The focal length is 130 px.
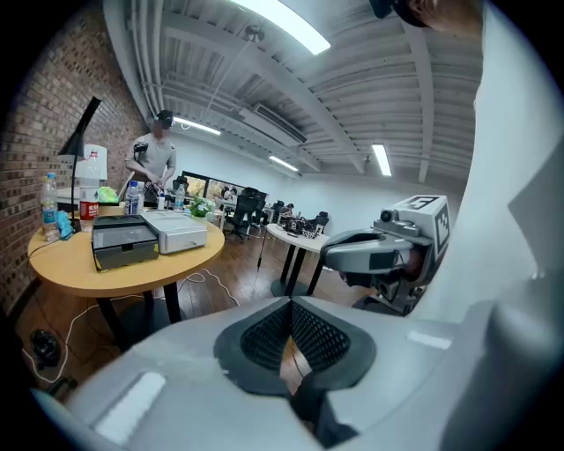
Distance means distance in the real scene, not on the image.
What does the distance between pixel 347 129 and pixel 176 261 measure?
11.477ft

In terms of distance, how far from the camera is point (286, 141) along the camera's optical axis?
3.106 m

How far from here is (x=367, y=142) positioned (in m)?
2.536

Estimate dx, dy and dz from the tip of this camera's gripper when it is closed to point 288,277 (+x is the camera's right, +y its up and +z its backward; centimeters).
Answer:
(4.8, -69.9, -177.9)

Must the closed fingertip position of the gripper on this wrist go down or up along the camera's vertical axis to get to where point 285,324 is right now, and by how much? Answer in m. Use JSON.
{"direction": "down", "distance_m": 0.026}

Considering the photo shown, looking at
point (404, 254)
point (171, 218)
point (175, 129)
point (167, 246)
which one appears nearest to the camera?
point (404, 254)

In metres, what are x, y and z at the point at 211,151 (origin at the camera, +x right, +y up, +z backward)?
(-2.320, 2.402, -3.534)

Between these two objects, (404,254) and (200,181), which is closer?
(404,254)

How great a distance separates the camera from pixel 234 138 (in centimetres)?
361.1

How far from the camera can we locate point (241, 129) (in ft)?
10.511

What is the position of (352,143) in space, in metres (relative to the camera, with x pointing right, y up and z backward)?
(1.684, 2.085, -2.757)

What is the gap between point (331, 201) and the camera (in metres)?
4.336

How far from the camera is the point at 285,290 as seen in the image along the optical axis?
1576mm

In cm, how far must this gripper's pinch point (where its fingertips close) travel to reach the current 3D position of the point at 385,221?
15.3

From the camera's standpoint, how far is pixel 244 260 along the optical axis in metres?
2.103

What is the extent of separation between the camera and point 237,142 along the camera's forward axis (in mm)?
3690

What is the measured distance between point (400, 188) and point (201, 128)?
5459mm

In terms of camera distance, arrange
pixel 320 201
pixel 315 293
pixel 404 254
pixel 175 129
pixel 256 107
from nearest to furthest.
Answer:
1. pixel 404 254
2. pixel 315 293
3. pixel 256 107
4. pixel 175 129
5. pixel 320 201

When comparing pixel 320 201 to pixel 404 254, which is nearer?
pixel 404 254

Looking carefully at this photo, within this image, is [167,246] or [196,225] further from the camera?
[196,225]

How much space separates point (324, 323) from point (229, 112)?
3.611 metres

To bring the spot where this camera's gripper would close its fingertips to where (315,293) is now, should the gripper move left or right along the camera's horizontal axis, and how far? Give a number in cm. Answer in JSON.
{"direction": "right", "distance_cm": 40.1}

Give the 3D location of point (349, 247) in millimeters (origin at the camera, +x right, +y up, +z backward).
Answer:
(65, -21, -125)

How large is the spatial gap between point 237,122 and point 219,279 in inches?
130.22

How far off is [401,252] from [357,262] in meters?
0.049

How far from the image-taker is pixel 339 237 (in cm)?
15.3

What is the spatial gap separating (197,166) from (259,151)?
82.50 inches
